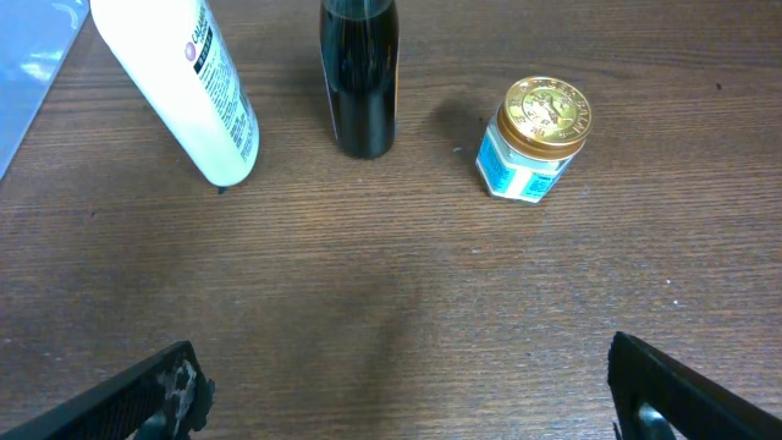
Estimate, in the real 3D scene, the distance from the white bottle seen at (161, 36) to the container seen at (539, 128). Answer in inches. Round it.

6 in

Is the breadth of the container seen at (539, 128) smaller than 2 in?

yep

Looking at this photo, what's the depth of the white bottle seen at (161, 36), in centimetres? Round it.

13 cm

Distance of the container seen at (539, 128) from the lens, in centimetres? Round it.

16 cm

